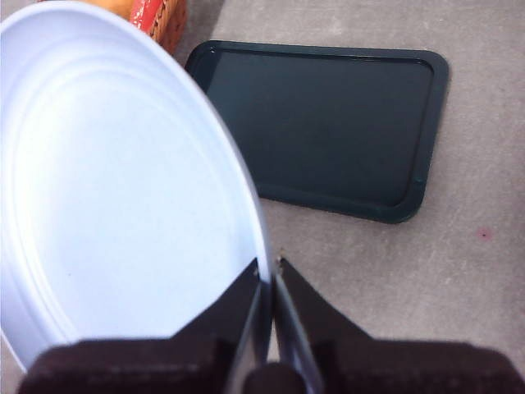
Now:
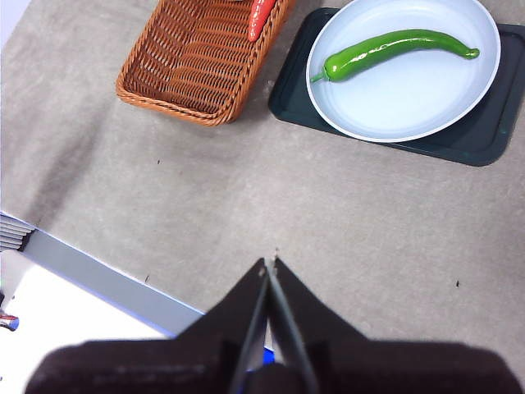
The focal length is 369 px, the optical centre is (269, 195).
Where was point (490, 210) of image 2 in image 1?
[413, 279]
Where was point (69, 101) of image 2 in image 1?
out of view
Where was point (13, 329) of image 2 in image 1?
out of view
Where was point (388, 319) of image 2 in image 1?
out of view
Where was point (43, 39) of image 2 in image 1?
out of view
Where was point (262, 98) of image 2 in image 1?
hidden
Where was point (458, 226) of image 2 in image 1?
[377, 302]
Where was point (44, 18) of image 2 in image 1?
out of view
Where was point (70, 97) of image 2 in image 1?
out of view
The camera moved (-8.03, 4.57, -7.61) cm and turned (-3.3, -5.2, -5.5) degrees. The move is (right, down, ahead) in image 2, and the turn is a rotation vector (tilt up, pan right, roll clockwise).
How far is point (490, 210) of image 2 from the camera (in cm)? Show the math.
Match in image 1: (413, 279)
Lens distortion: small
With the camera's turn undone = (413, 279) rotated by (3.3, 5.2, 5.5) degrees = (443, 275)
Shift in y = 275 - 210 = 65 px
Pixels from centre = 275 - 195 = 80 px
Depth = (focal length * move down - pixels from centre * move ahead) / shift = (369 * 4.57 - 80 * (-7.61)) / 65 = (1686.33 - (-608.8)) / 65 = 2295.13 / 65 = 35.3 cm
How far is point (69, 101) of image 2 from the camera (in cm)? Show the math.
Match in image 1: out of view, so can't triangulate
Depth ~ 61.4 cm
